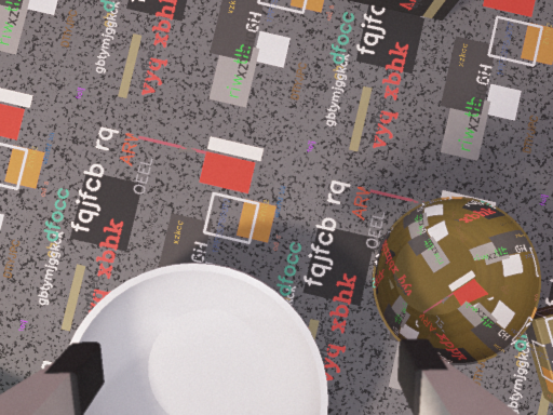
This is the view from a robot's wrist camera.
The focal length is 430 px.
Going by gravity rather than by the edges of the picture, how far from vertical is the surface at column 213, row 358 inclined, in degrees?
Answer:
~90°
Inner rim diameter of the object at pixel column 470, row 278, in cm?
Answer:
~9 centimetres
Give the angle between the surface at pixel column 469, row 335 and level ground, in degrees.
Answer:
~56°
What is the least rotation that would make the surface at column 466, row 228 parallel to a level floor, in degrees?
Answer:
~50°
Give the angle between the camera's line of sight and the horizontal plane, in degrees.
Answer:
~88°
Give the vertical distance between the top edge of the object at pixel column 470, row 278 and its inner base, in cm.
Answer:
~3 centimetres
